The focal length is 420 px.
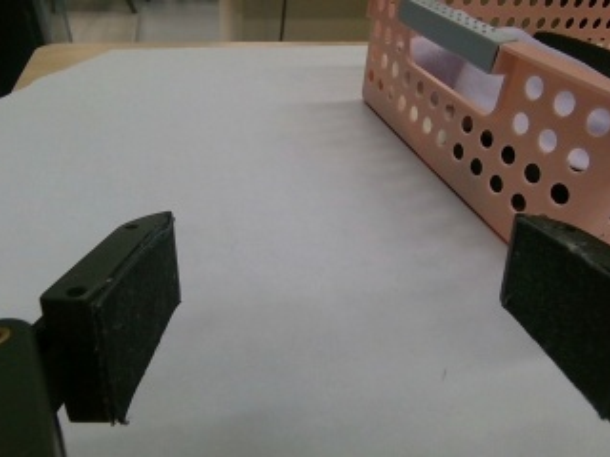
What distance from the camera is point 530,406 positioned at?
149mm

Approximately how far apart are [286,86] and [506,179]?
207 mm

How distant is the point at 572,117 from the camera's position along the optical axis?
17.0 cm

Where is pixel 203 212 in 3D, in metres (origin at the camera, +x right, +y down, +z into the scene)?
(-0.053, -0.008, 0.216)

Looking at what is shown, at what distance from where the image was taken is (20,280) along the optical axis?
170 mm

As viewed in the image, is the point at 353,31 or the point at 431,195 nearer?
the point at 431,195

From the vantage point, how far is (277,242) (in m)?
0.204

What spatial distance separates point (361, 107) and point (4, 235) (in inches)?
9.89

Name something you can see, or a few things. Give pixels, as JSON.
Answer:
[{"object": "basket wall", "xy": [563, 143]}]

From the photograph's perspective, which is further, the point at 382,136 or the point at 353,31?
the point at 353,31

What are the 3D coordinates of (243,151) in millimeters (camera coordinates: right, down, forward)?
(-40, -49, 265)

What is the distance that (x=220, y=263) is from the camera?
0.622 ft

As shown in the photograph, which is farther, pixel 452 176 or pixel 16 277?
pixel 452 176

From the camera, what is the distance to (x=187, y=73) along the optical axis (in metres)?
0.351

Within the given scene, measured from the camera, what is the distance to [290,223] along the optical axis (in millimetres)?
215

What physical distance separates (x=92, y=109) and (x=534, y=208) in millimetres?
280

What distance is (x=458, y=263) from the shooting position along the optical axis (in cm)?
20.2

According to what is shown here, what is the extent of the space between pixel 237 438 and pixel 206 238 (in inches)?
3.82
